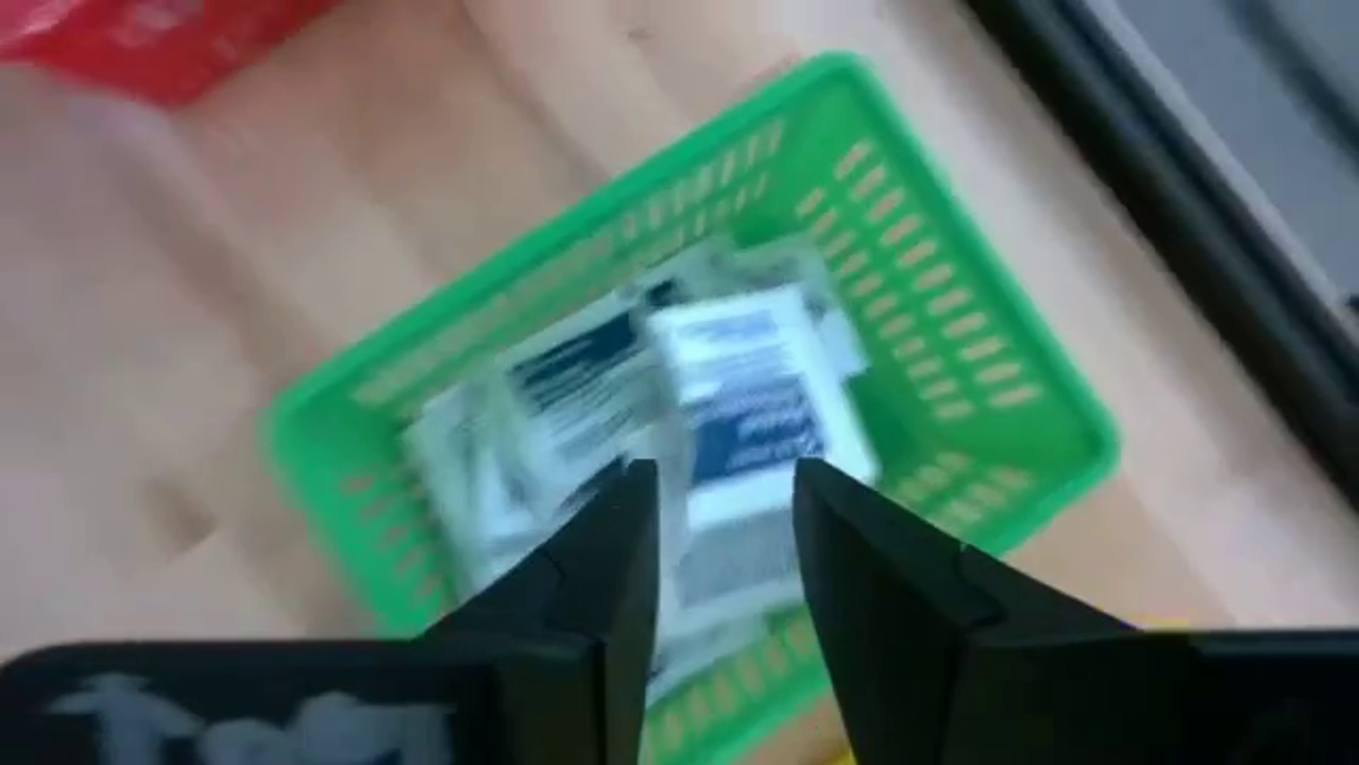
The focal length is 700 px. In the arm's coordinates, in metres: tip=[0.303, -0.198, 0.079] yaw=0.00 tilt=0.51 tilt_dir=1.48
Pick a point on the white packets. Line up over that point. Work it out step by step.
White packets: pixel (742, 383)
Where the gripper would land: (714, 494)
Error right in the picture ~ 0.006 m
Error up in the picture ~ 0.025 m
Picture right, in the arm's axes = (cos(yaw), sin(yaw)) = (cos(0.00), sin(0.00)) = (1.000, 0.000)
Picture up, in the arm's axes = (-sin(yaw), cos(yaw)) = (0.000, 1.000)
Move = error right * picture right + error up * picture up = 0.006 * (1.000, 0.000) + 0.025 * (0.000, 1.000) = (0.006, 0.025) m
Goal = tip + move = (0.303, -0.198) + (0.006, 0.025) = (0.309, -0.173) m
Distance to move = sqrt(0.006**2 + 0.025**2) = 0.026 m
Already lined up (within 0.02 m)? 0.026 >= 0.02, so no
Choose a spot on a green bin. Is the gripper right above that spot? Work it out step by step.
Green bin: pixel (999, 319)
Where the gripper would land: (714, 494)
Error right in the picture ~ 0.065 m
Error up in the picture ~ 0.039 m
Picture right, in the arm's axes = (cos(yaw), sin(yaw)) = (cos(0.00), sin(0.00)) = (1.000, 0.000)
Picture up, in the arm's axes = (-sin(yaw), cos(yaw)) = (0.000, 1.000)
Move = error right * picture right + error up * picture up = 0.065 * (1.000, 0.000) + 0.039 * (0.000, 1.000) = (0.065, 0.039) m
Goal = tip + move = (0.303, -0.198) + (0.065, 0.039) = (0.368, -0.159) m
Distance to move = sqrt(0.065**2 + 0.039**2) = 0.076 m
Lined up (within 0.02 m)? 0.076 >= 0.02, so no
